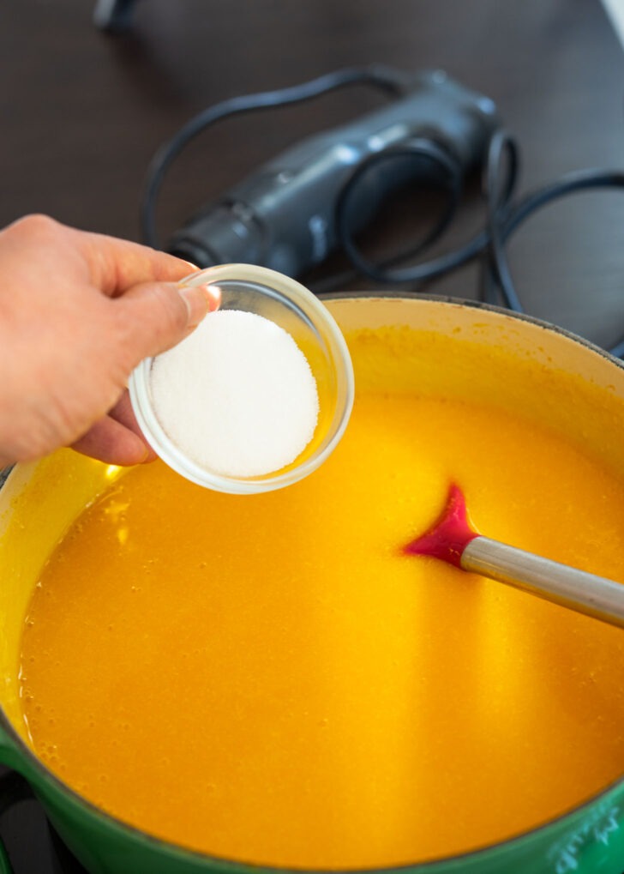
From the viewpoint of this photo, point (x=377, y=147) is 78 centimetres away.
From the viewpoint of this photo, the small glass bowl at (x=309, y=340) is 57 centimetres away.
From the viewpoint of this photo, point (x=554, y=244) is 77 centimetres away.
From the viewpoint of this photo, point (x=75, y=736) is 54 centimetres away.
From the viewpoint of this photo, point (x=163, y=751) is 53 centimetres away.
